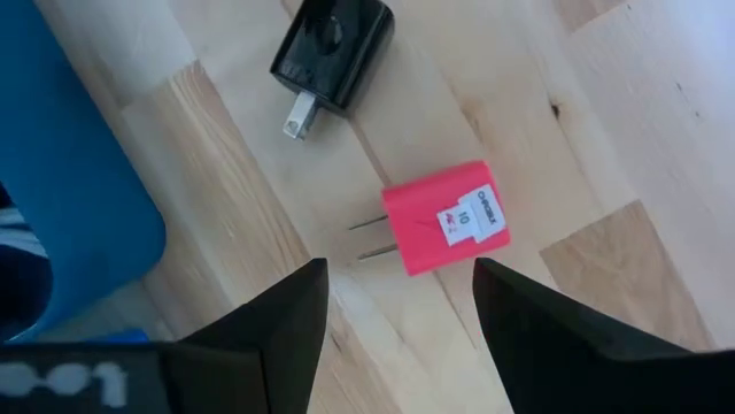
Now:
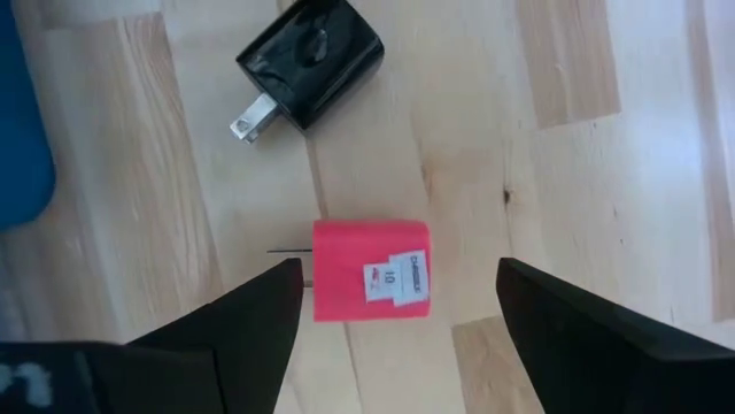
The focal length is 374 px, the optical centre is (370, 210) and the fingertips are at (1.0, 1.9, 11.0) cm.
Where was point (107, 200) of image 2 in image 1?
[206, 228]
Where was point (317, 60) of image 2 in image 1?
[336, 42]
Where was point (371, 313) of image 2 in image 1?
[457, 255]
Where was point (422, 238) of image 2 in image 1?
[483, 174]
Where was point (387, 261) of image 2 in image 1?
[457, 204]
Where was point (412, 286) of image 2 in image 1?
[488, 220]
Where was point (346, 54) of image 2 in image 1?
[359, 30]
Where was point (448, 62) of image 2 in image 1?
[457, 3]
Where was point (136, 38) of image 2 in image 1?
[186, 89]
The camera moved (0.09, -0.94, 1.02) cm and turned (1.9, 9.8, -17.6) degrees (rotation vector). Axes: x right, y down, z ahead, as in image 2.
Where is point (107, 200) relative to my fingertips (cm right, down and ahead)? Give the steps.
Same point in image 1: (206, 228)
Lens distortion: small
Corrected for the turn = (206, 228) rotated by (-1.9, -9.8, 17.6) degrees = (124, 177)
Shift in y = 177 − 200 = -23 px
Pixels from centre = 177 − 210 = -33 px
Depth = (focal length × move down − pixels from centre × move ahead) ÷ shift = (374 × (-0.94) − (-33) × 1.02) ÷ (-23) = (-351.56 − (-33.66)) ÷ (-23) = -317.9 ÷ (-23) = 13.8 cm
Right of the camera = (x − centre x) × depth ÷ focal length = (107 − 370) × 13.8 ÷ 374 = -9.7 cm
Down from the camera = (y − centre y) × depth ÷ focal length = (200 − 210) × 13.8 ÷ 374 = -0.4 cm
Offset = (right, down, depth) − fingertips = (-9.7, -0.4, 13.8) − (1.0, 1.9, 11.0) = (-10.7, -2.3, 2.8) cm
Would the fingertips close on that exact spot? no
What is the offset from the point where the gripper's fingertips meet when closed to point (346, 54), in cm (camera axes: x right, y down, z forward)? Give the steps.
Same point in image 1: (359, 30)
Lens distortion: small
Corrected for the turn = (359, 30) rotated by (-1.9, -9.8, 17.6) degrees = (349, 39)
Shift in y = 39 − 54 = -15 px
Pixels from centre = 39 − 210 = -171 px
Depth = (focal length × move down − pixels from centre × move ahead) ÷ shift = (374 × (-0.94) − (-171) × 1.02) ÷ (-15) = (-351.56 − (-174.42)) ÷ (-15) = -177.14 ÷ (-15) = 11.8 cm
Right of the camera = (x − centre x) × depth ÷ focal length = (346 − 370) × 11.8 ÷ 374 = -0.8 cm
Down from the camera = (y − centre y) × depth ÷ focal length = (54 − 210) × 11.8 ÷ 374 = -4.9 cm
Offset = (right, down, depth) − fingertips = (-0.8, -4.9, 11.8) − (1.0, 1.9, 11.0) = (-1.8, -6.8, 0.8) cm
Would the fingertips close on that exact spot? no
